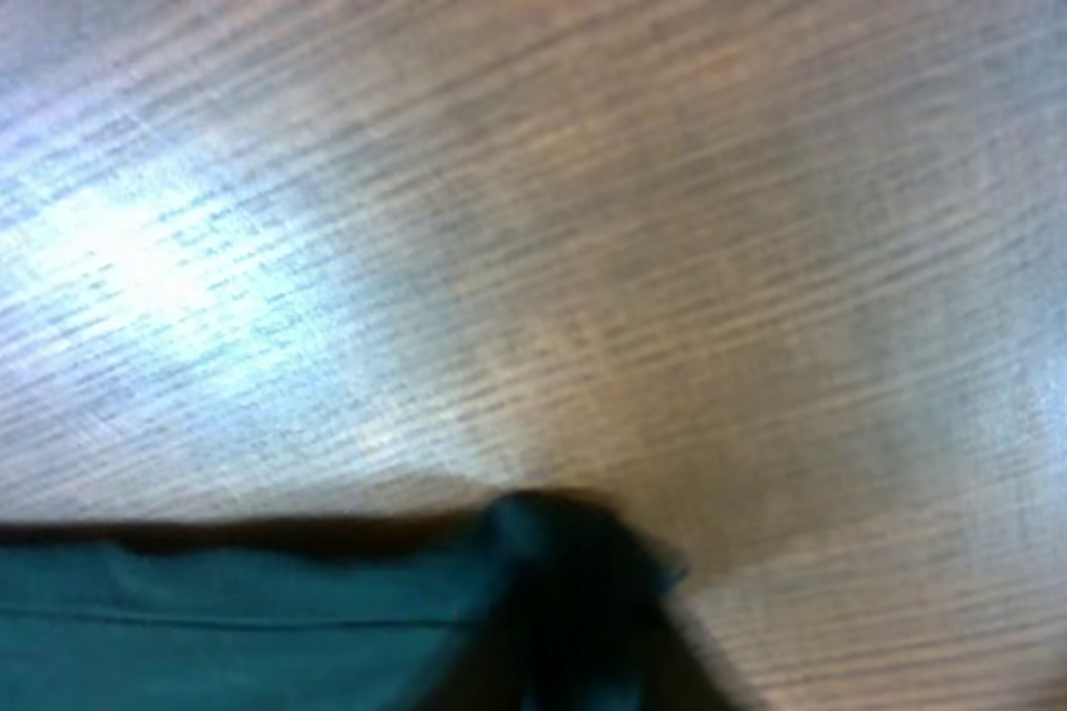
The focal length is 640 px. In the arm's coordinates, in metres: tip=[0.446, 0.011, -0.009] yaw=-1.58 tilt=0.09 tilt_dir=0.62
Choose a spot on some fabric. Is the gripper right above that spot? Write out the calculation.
Fabric: at (507, 620)
Where the gripper would land: (576, 590)
Error right in the picture ≈ -0.007 m
Error up in the picture ≈ 0.012 m, ignoring height (the point only appears below the landing spot because of the viewpoint)
Picture right, in the arm's axes = (cos(yaw), sin(yaw)) = (cos(-1.58), sin(-1.58)) = (-0.009, -1.000)
Picture up, in the arm's axes = (-sin(yaw), cos(yaw)) = (1.000, -0.009)
Move = error right · picture right + error up · picture up = -0.007 · (-0.009, -1.000) + 0.012 · (1.000, -0.009) = (0.012, 0.007) m
Goal = tip + move = (0.446, 0.011) + (0.012, 0.007) = (0.458, 0.018) m
Length of the move = √(0.012² + 0.007²) = 0.014 m
Lined up (within 0.02 m)? 0.014 < 0.02, so yes
